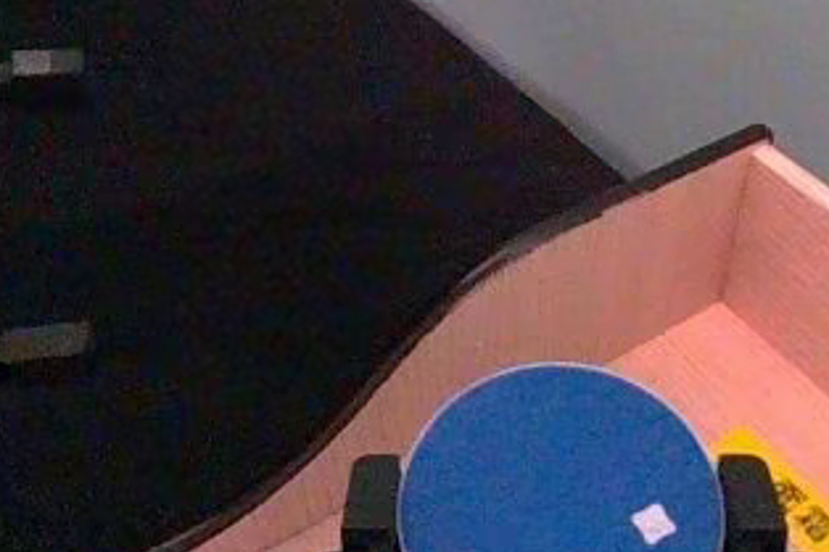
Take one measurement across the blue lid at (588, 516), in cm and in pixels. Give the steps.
True size ≈ 4.7 cm
Edges: (399, 516), (722, 516)
Apparent size = 722 − 399 = 323 px
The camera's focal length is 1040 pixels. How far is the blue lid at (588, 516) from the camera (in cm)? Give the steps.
Depth = focal length × true size / apparent size = 1040 × 4.7 / 323 = 15.1 cm
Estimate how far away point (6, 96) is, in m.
0.269
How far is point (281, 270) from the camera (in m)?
0.411
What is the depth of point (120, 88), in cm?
50.0
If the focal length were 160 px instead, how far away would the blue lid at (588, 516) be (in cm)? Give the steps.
Depth = focal length × true size / apparent size = 160 × 4.7 / 323 = 2.3 cm
